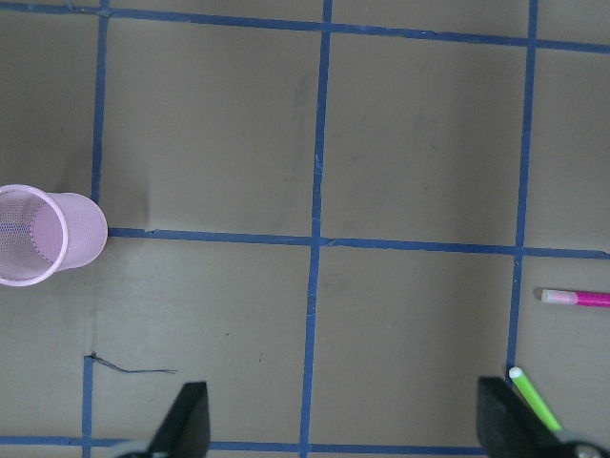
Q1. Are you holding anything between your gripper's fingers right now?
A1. No, there is nothing held between the gripper's fingers.

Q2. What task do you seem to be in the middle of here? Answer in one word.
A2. Tidying

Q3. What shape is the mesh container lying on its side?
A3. It is roughly cylindrical, with one open round end.

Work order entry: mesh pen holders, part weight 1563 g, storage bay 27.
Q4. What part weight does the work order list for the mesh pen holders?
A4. 1563 g

Q5. What's the distance to the pink pen at <577, 299> from the camera position?
A5. about 51.4 centimetres

